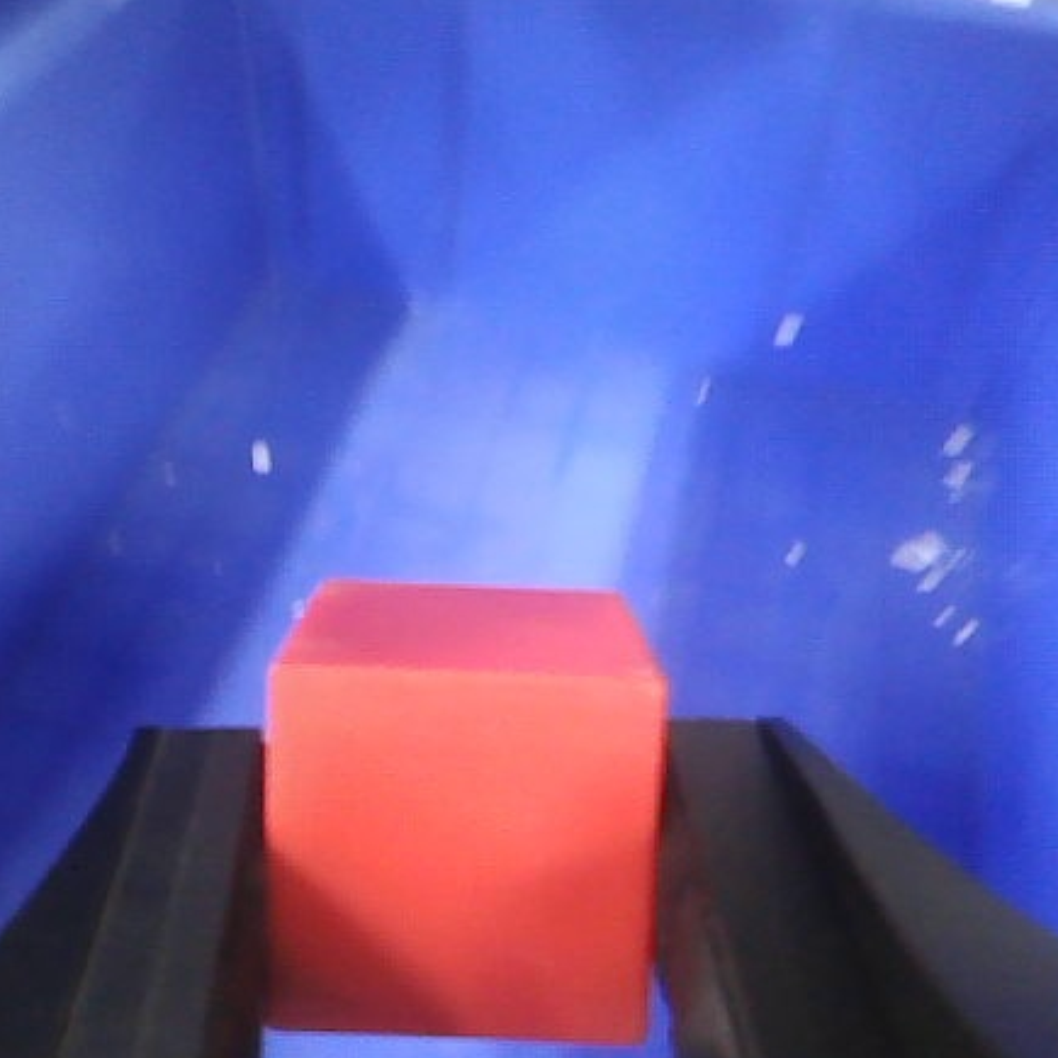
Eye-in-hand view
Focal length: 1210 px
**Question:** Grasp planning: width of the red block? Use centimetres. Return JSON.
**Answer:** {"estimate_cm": 3.3}

